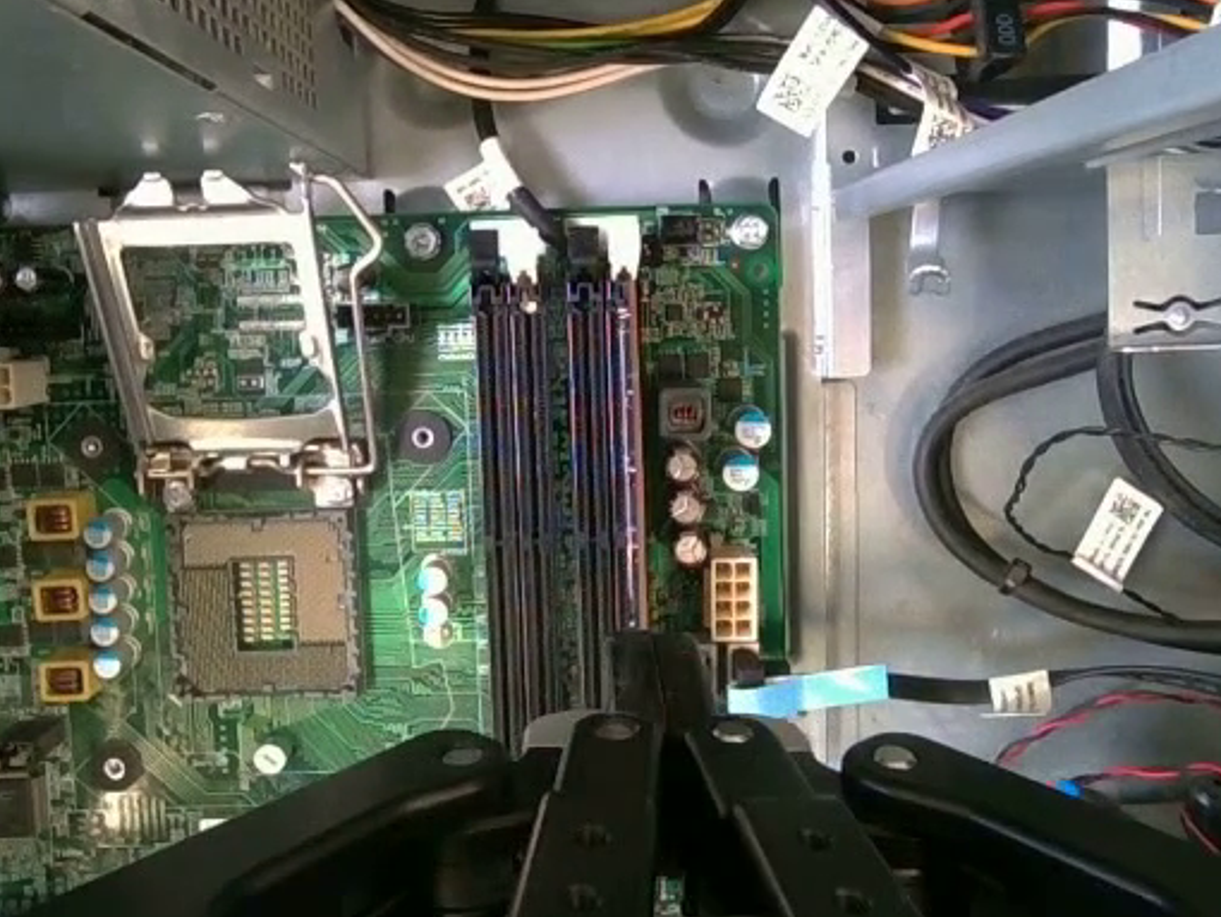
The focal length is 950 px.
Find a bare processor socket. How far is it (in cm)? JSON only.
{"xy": [264, 597], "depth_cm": 21.5}
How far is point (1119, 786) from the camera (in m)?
0.233
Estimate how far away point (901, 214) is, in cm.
22.5
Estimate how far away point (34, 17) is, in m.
0.091
